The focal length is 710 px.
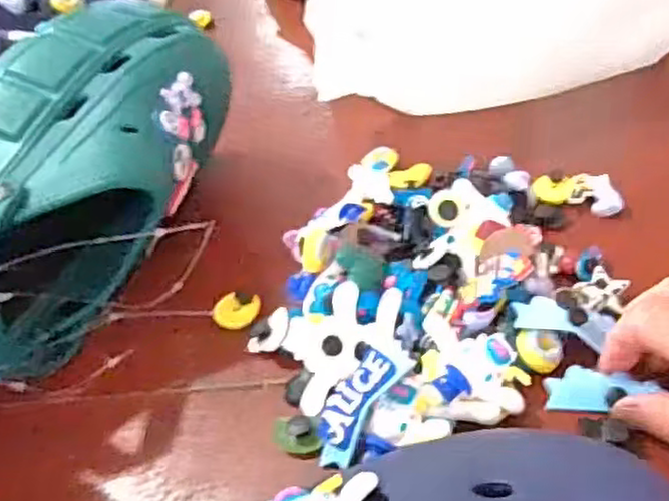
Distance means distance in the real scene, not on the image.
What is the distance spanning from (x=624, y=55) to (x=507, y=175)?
0.12m

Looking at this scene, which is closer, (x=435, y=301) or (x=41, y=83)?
(x=435, y=301)

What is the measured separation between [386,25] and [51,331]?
28.0 centimetres

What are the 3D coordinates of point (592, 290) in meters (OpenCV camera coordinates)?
(0.131, 0.020, 0.347)

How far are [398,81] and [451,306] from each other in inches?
8.43

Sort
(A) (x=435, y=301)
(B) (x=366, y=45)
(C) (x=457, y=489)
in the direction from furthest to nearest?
(B) (x=366, y=45) > (A) (x=435, y=301) > (C) (x=457, y=489)

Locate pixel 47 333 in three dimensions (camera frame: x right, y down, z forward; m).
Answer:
(-0.149, 0.045, 0.414)

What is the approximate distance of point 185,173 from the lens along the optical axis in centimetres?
42.8

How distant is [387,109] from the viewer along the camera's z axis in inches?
20.35

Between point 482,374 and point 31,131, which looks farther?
point 31,131

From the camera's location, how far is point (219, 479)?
0.34m

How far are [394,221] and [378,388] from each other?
0.12 m

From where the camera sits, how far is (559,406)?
0.31 meters

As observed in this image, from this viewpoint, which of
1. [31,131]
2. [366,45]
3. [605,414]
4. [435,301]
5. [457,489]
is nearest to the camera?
[457,489]

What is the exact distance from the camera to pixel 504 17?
1.564 feet

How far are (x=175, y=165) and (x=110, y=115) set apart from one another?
0.04 metres

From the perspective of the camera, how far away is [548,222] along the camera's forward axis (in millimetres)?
402

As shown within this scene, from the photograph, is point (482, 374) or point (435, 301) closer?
point (482, 374)

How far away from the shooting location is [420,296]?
0.36m

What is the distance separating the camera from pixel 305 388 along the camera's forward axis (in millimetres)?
349

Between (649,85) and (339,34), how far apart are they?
0.22m

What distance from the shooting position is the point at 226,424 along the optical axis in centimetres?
36.2

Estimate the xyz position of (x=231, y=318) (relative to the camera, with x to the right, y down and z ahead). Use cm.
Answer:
(-5.3, 3.7, 40.2)
